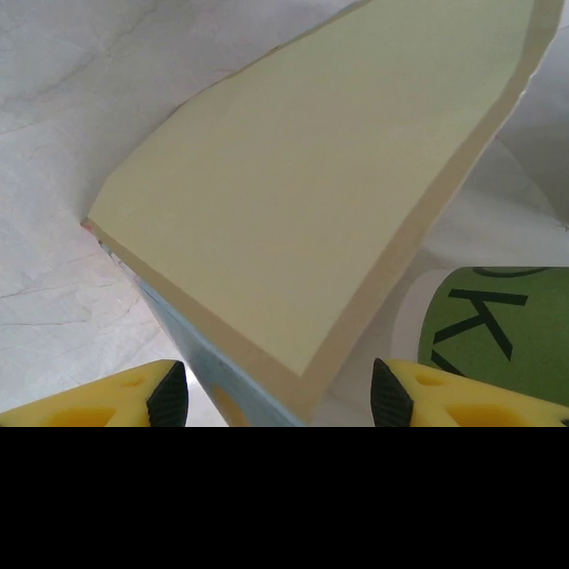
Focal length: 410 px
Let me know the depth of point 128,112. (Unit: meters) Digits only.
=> 0.284
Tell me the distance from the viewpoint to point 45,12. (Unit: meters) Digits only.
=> 0.257
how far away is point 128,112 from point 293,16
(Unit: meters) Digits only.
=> 0.168
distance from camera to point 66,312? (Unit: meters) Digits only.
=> 0.264
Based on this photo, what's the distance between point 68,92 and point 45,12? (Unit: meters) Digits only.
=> 0.051
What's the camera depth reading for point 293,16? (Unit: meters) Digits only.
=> 0.355
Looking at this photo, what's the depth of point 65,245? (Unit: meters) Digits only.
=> 0.263
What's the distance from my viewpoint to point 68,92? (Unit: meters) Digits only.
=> 0.264
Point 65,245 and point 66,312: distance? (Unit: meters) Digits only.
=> 0.044
